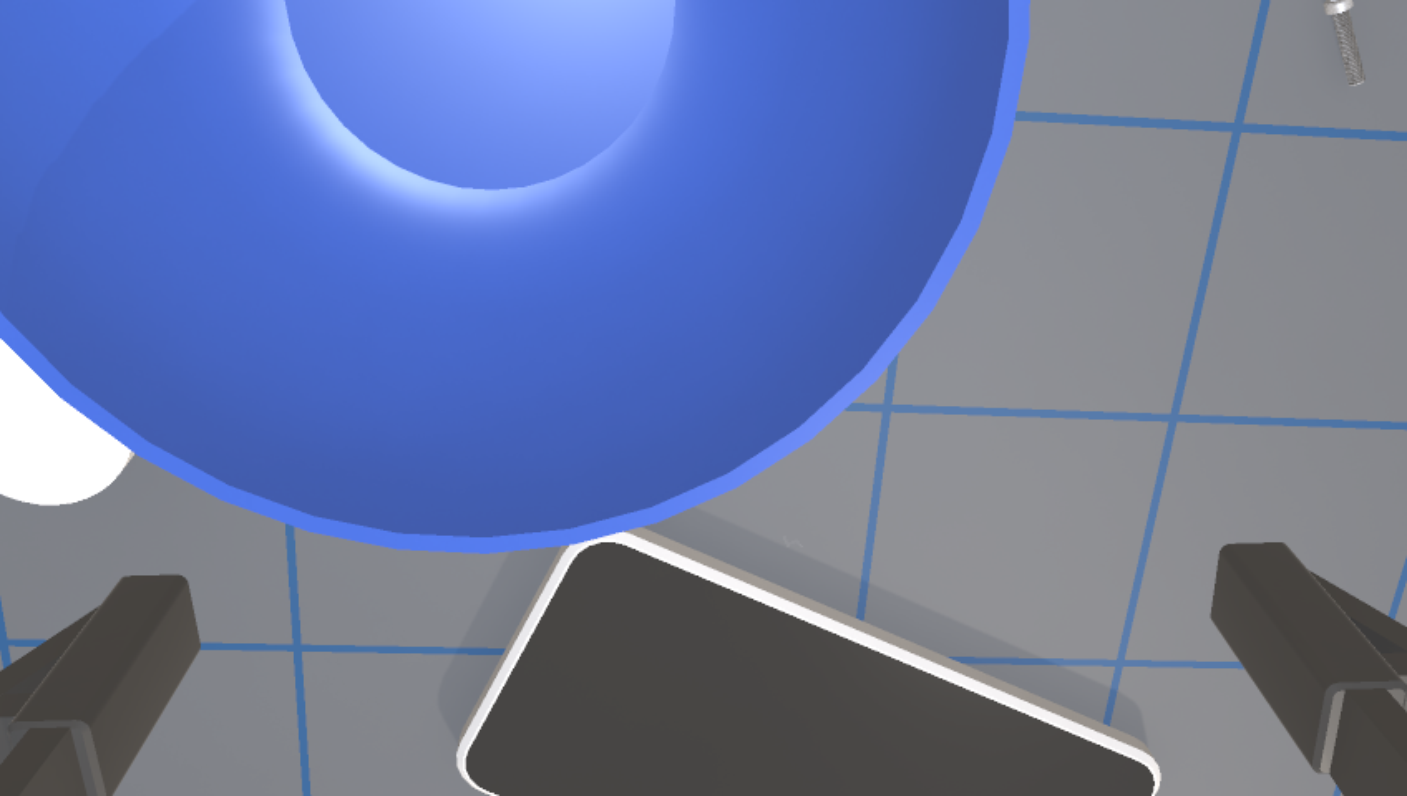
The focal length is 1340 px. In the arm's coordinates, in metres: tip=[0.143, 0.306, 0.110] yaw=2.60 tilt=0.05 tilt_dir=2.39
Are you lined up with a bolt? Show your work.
Bolt: pixel (1346, 38)
Where the gripper would land: (665, 270)
Gap right in the picture ≈ 0.125 m
Gap up in the picture ≈ 0.035 m
Picture right, in the arm's axes = (cos(yaw), sin(yaw)) = (cos(2.60), sin(2.60)) = (-0.857, 0.516)
Picture up, in the arm's axes = (-sin(yaw), cos(yaw)) = (-0.516, -0.857)
Move = gap right × picture right + gap up × picture up = 0.125 × (-0.857, 0.516) + 0.035 × (-0.516, -0.857) = (-0.125, 0.035) m
New position = tip + move = (0.143, 0.306) + (-0.125, 0.035) = (0.018, 0.341) m
Distance to move = √((-0.125)² + 0.035²) = 0.130 m
Lined up (within 0.02 m)? 0.130 ≥ 0.02, so no
